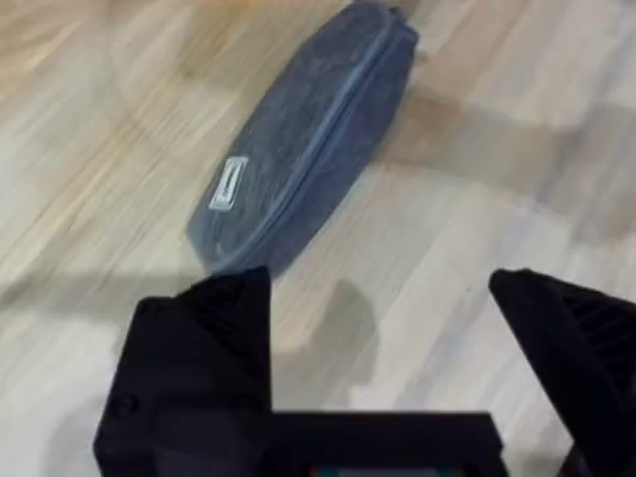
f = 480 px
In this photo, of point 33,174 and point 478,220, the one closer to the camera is point 33,174.
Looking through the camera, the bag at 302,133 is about 11.7 inches away.
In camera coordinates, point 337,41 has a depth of 12.9 inches.
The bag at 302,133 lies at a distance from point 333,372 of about 7.1 inches.
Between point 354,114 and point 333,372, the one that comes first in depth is point 354,114.
